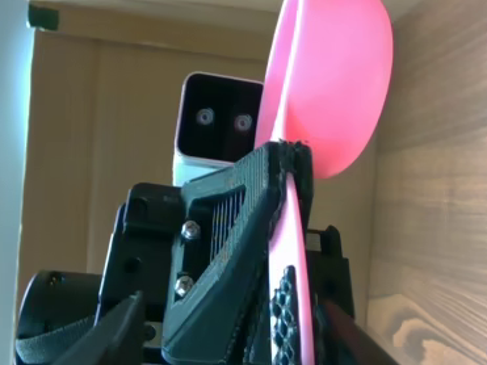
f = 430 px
1. Is the gap between the fingertips and the small pink plastic scoop smaller than 39 millimeters? Yes or no?
No.
